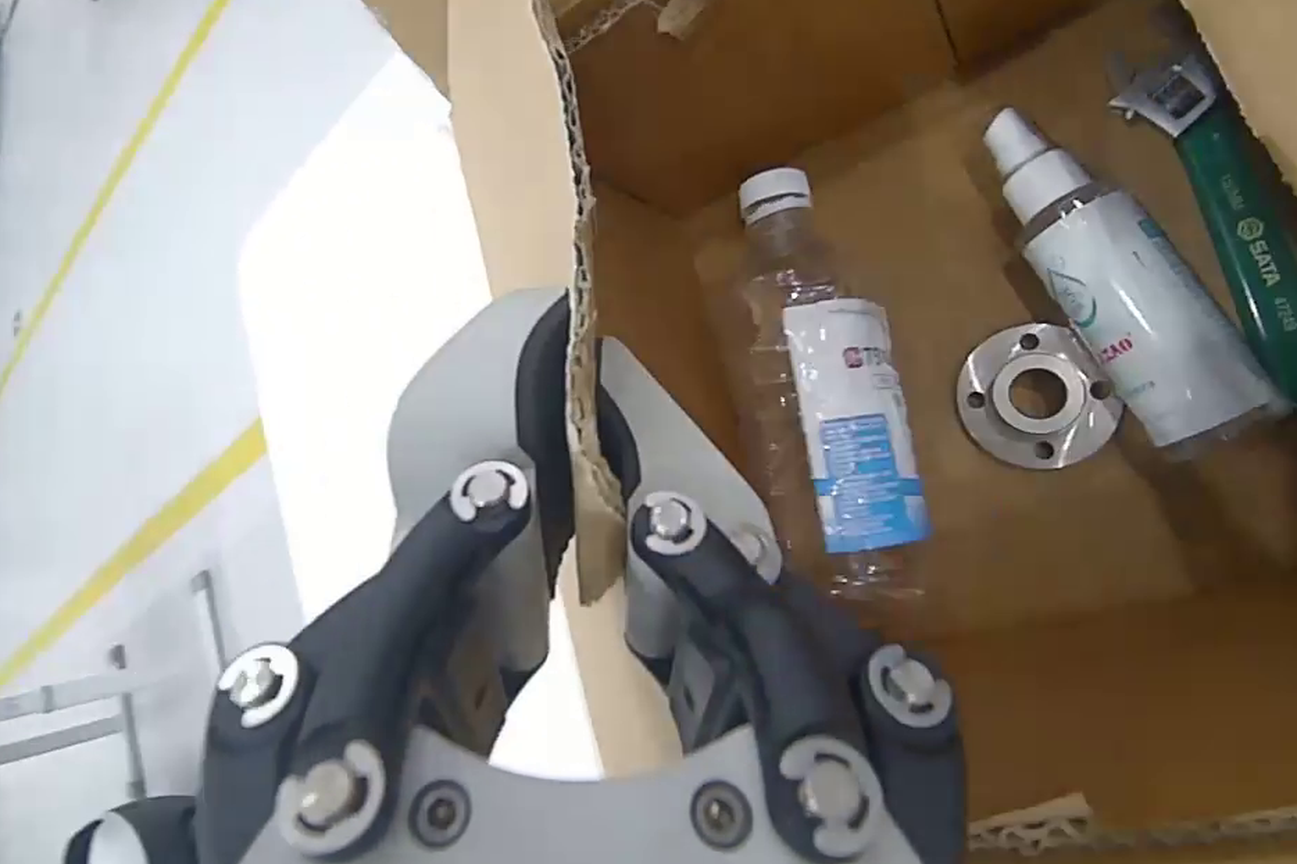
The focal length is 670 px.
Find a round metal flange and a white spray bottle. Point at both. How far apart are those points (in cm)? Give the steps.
Round metal flange: pixel (1039, 396), depth: about 25.9 cm
White spray bottle: pixel (1114, 300), depth: about 22.5 cm
Offset across the image: about 3.6 cm
Depth offset = 25.9 - 22.5 = 3.4 cm
Distance = sqrt(offset across the image^2 + depth offset^2) = sqrt(3.6^2 + 3.4^2) = 5.0 cm
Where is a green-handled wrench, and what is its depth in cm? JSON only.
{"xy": [1247, 246], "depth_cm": 21.8}
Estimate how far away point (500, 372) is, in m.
0.111
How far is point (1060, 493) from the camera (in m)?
0.251
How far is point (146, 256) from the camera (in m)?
2.283
